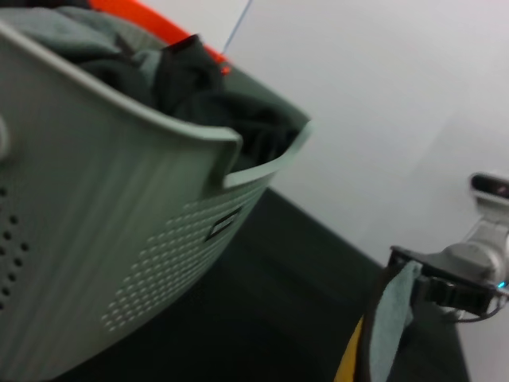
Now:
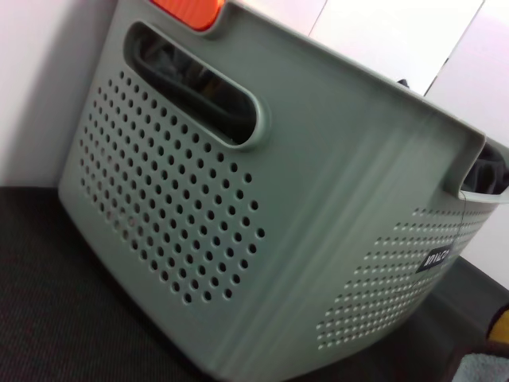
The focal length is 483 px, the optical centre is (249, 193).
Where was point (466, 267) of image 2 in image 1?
[277, 199]
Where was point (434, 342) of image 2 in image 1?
[236, 282]
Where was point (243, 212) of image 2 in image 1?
[3, 226]
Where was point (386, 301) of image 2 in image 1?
[177, 271]
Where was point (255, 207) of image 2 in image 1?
[16, 221]
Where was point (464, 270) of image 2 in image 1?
[275, 201]
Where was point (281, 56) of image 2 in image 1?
[22, 68]
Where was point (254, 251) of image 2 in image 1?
[20, 264]
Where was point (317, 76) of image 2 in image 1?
[62, 95]
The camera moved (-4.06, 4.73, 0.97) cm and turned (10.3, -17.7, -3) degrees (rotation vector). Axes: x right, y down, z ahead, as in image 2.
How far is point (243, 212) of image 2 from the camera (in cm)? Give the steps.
In image 1: (3, 226)
Lens distortion: small
Corrected for the turn = (3, 226) rotated by (-10.3, 17.7, 3) degrees = (163, 300)
Parallax in y = 300 - 212 = 88 px
Pixels from centre = 300 - 193 = 107 px
Depth = (focal length * move down - pixels from centre * move ahead) / parallax = (483 * 4.73 - 107 * 0.97) / 88 = (2284.59 - 103.79) / 88 = 2180.8 / 88 = 24.8 cm
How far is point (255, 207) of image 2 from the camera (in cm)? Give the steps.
In image 1: (16, 221)
Lens distortion: small
Corrected for the turn = (16, 221) rotated by (-10.3, 17.7, 3) degrees = (174, 296)
Parallax in y = 296 - 207 = 89 px
Pixels from centre = 296 - 193 = 103 px
Depth = (focal length * move down - pixels from centre * move ahead) / parallax = (483 * 4.73 - 103 * 0.97) / 89 = (2284.59 - 99.91) / 89 = 2184.68 / 89 = 24.5 cm
